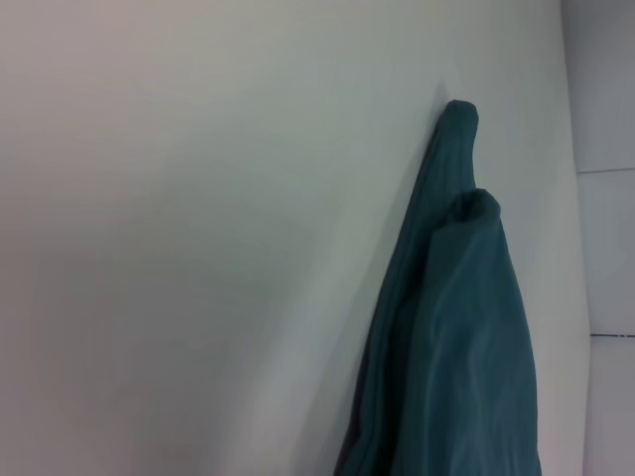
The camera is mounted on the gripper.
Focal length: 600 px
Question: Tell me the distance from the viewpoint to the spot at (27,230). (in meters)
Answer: 0.095 m.

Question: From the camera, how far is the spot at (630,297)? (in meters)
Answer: 1.104 m.

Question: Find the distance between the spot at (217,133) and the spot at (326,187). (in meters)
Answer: 0.058 m.

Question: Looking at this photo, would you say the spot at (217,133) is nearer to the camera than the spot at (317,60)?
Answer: Yes.

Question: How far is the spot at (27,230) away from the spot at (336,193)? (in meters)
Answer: 0.115 m.

